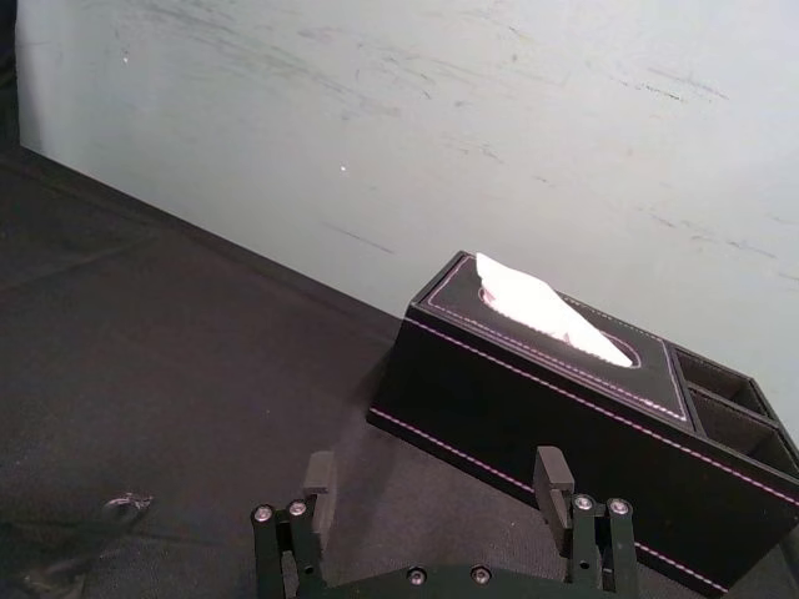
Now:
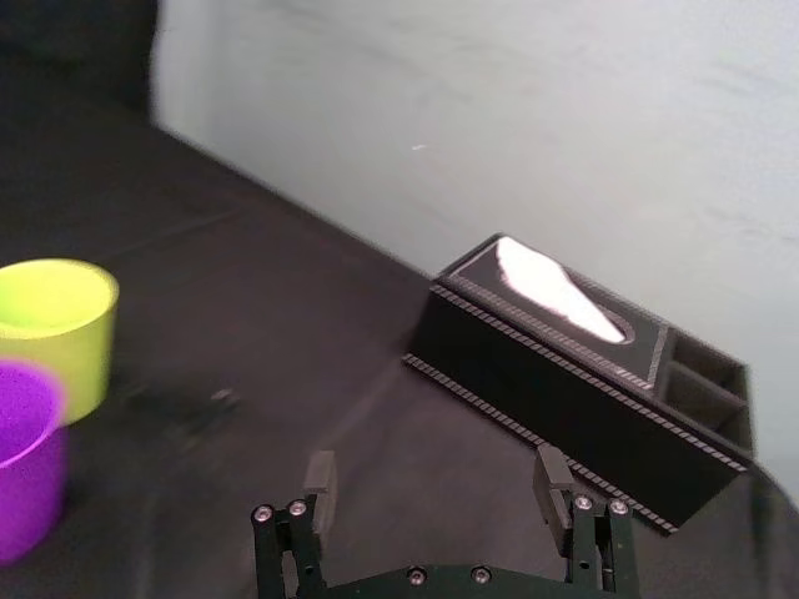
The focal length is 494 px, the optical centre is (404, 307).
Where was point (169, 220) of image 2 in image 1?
[31, 258]
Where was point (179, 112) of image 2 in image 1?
[49, 141]
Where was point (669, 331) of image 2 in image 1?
[670, 349]
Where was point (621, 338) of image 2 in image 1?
[630, 362]
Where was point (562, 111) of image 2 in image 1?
[497, 124]
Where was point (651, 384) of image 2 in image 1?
[684, 415]
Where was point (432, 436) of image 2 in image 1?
[421, 513]
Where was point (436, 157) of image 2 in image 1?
[362, 179]
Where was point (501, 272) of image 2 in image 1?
[484, 294]
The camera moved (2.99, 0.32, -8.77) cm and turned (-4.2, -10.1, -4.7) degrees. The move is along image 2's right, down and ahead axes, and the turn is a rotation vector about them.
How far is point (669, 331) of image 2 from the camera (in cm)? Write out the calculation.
Same point in image 1: (670, 349)
Lens distortion: small
With the camera's turn undone = (670, 349) rotated by (4.2, 10.1, 4.7) degrees = (790, 344)
Parallax in x = 790 - 669 = 121 px
Pixels from centre = 790 - 404 = 386 px
Depth = (focal length · move right - pixels from centre · move ahead) / parallax = (494 · 2.99 - 386 · (-8.77)) / 121 = (1477.06 - (-3385.22)) / 121 = 4862.28 / 121 = 40.2 cm
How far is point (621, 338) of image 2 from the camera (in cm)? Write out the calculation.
Same point in image 1: (630, 362)
Lens distortion: small
With the camera's turn undone = (630, 362) rotated by (4.2, 10.1, 4.7) degrees = (739, 353)
Parallax in x = 739 - 621 = 118 px
Pixels from centre = 739 - 404 = 335 px
Depth = (focal length · move right - pixels from centre · move ahead) / parallax = (494 · 2.99 - 335 · (-8.77)) / 118 = (1477.06 - (-2937.95)) / 118 = 4415.01 / 118 = 37.4 cm
